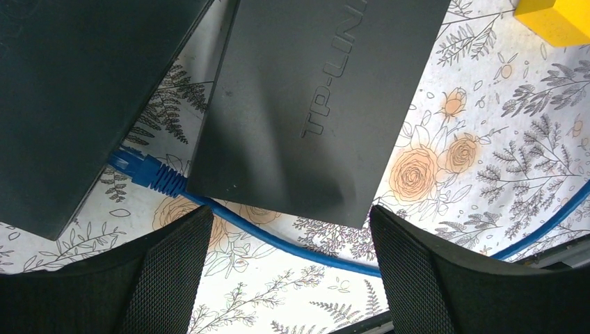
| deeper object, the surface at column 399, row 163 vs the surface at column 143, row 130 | the surface at column 399, row 163 |
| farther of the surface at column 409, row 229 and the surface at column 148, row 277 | the surface at column 409, row 229 |
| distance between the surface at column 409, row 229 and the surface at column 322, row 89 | 0.075 m |
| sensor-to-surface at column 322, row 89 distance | 0.143 m |
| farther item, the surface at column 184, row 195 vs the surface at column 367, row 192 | the surface at column 367, row 192 |
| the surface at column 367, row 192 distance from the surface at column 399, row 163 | 0.045 m |
